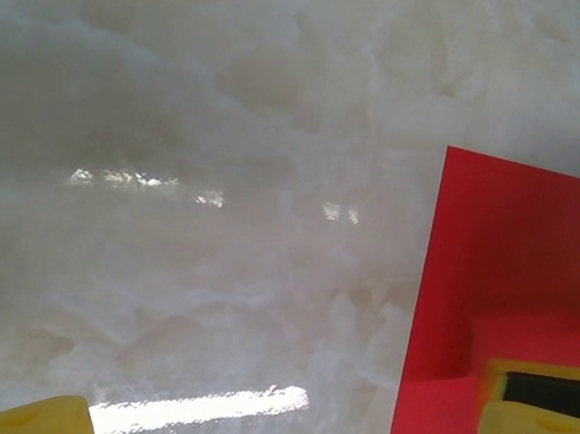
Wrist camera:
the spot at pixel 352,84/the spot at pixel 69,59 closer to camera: the spot at pixel 69,59
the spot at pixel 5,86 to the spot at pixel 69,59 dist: 1.5cm
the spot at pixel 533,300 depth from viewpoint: 21.4cm
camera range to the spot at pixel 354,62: 14.8cm
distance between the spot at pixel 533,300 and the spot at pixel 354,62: 13.9cm
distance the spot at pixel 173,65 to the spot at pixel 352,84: 5.5cm
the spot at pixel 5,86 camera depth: 10.6cm
